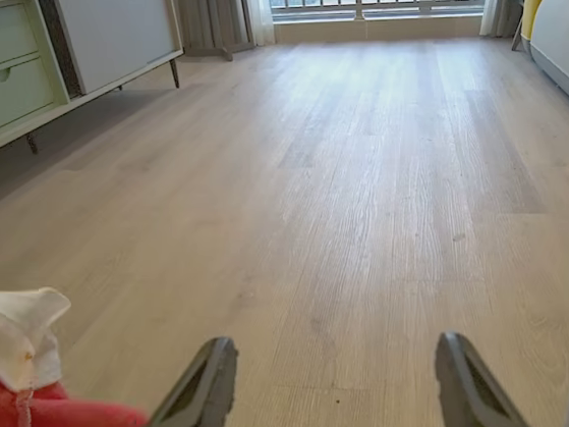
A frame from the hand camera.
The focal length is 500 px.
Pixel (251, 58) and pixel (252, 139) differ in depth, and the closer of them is pixel (252, 139).
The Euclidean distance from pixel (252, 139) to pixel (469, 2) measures 2.41 meters.
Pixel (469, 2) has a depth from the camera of 3.44 meters.
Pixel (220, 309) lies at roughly 0.95 meters from the camera.
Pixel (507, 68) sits 2.40 meters from the camera.
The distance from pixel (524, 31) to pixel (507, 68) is 0.30 meters.
